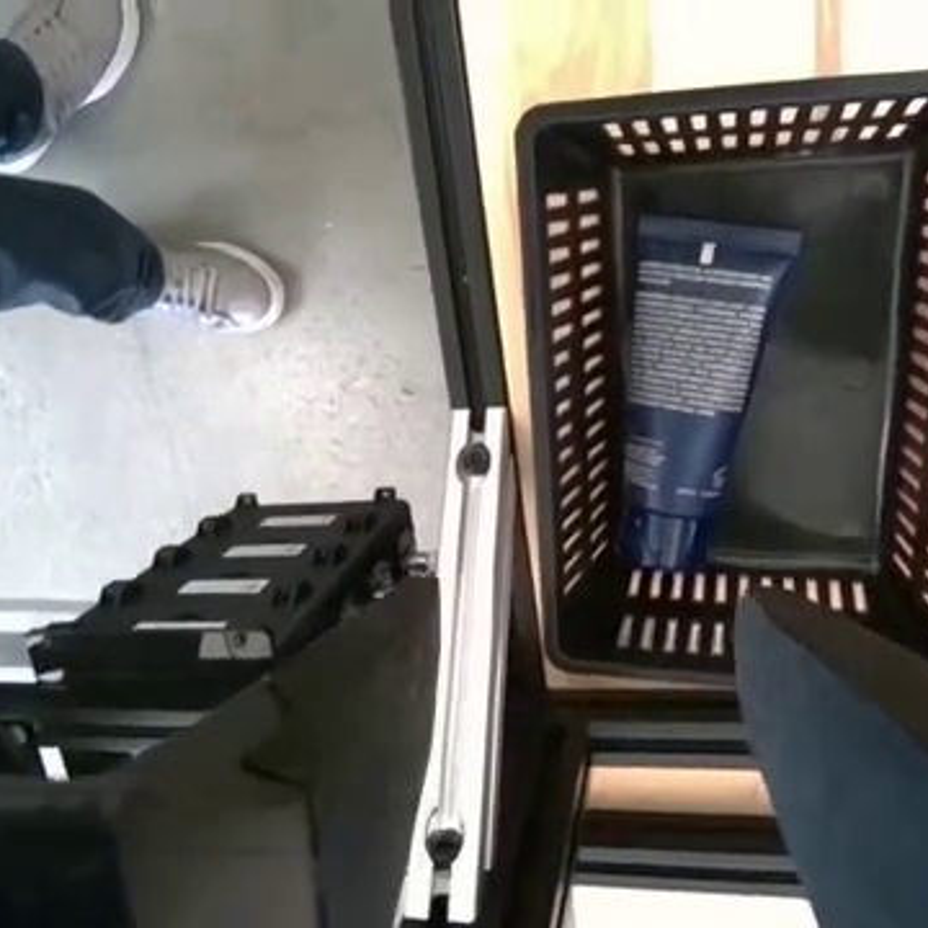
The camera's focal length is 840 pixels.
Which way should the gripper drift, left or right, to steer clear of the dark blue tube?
Left.
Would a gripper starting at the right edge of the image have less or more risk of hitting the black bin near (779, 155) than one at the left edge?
More.
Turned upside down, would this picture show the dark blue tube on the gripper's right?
No.
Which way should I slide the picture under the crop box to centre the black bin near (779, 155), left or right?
Left.
